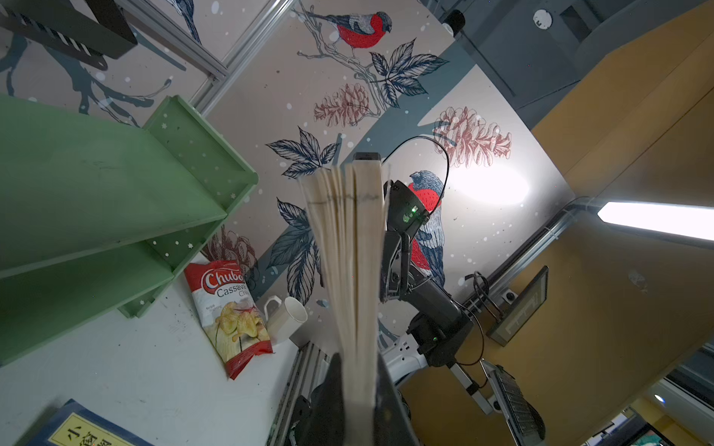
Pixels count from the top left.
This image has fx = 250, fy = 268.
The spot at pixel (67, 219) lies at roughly 22.2 centimeters from the camera.
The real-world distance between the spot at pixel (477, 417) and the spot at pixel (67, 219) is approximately 126.9 centimeters.
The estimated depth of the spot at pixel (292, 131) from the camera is 76.4 centimeters.
